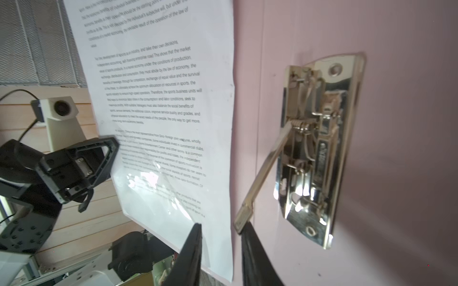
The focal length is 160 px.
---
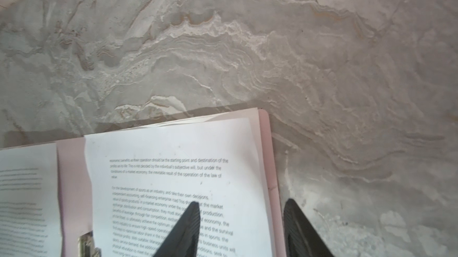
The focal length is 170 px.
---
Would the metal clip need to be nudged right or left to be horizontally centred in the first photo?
left
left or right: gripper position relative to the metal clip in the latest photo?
right
